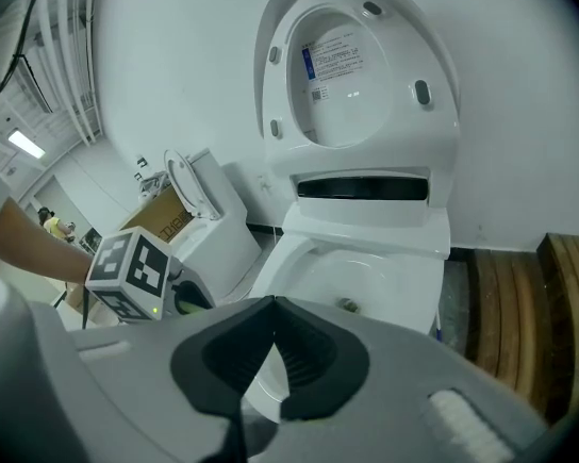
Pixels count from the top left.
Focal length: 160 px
Looking at this photo, what's the depth of pixel [227, 165]? Report lengths in millimetres.
793
Between pixel [233, 250] and pixel [216, 168], which is nearer the lens?
pixel [216, 168]
how far is it pixel [374, 88] to pixel [281, 91]
Report lengths in millimetres.
194
What's the length of the vector from pixel [216, 168] to pixel [233, 250]? Report lengths in millimetres.
443
